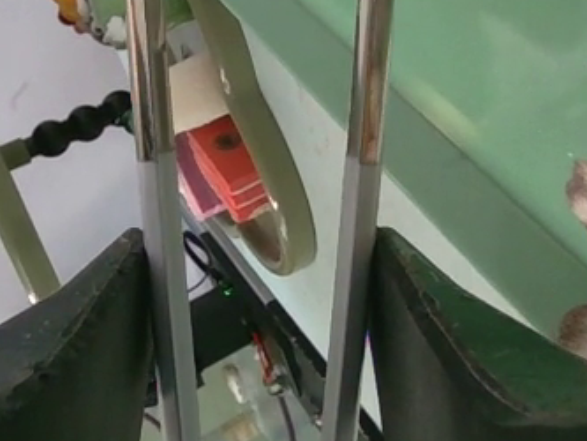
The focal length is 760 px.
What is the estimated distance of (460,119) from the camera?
20.8cm

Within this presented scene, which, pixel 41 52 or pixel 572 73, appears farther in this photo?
pixel 41 52

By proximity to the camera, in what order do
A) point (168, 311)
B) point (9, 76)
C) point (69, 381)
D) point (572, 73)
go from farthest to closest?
point (9, 76) → point (572, 73) → point (168, 311) → point (69, 381)

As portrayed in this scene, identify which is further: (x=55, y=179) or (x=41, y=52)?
(x=55, y=179)

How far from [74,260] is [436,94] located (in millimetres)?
832

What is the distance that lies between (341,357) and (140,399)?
35 millimetres

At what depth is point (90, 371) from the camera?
0.301ft

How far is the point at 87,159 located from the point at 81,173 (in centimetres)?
1.9

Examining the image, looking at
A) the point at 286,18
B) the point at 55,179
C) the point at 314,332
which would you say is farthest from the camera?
the point at 55,179

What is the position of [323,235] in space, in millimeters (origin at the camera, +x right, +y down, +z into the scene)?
(15, 7, 408)

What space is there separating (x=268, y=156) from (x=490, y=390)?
32.0 centimetres

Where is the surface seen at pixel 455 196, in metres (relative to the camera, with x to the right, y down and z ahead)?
(0.045, -0.007, 0.215)

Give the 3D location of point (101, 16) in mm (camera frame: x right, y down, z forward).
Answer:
(-109, -115, 418)

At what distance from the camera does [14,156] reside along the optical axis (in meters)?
0.435

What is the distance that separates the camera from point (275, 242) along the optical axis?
48.0cm

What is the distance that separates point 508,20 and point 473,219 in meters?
0.062

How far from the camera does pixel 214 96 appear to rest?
391mm

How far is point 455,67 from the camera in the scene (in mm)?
197

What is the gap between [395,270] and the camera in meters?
0.115

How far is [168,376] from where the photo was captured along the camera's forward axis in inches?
5.23

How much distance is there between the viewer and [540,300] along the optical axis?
0.194 m

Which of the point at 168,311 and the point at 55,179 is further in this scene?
the point at 55,179

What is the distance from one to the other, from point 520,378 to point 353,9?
6.98 inches
